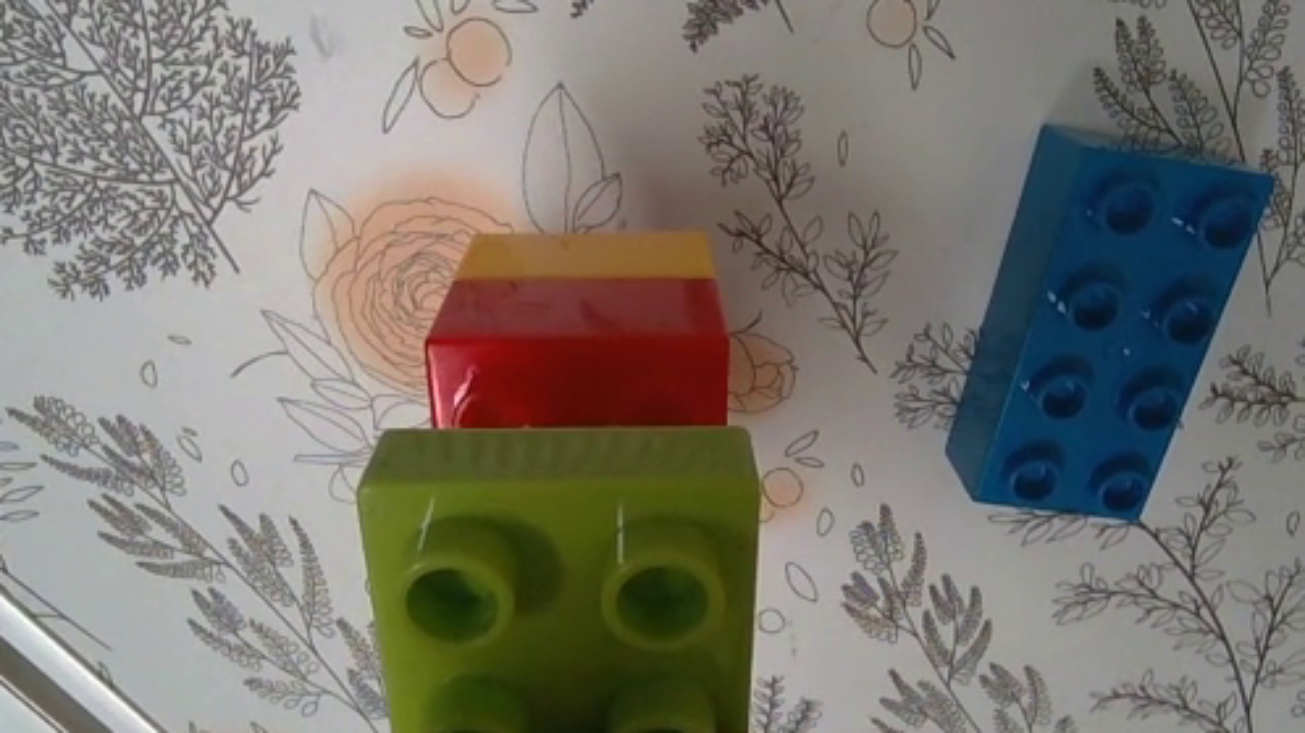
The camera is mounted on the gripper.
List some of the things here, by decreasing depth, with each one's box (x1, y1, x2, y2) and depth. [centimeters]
- blue toy brick: [948, 126, 1273, 518]; 16.3 cm
- orange toy brick: [457, 231, 714, 281]; 13.8 cm
- red toy brick: [425, 278, 727, 428]; 10.8 cm

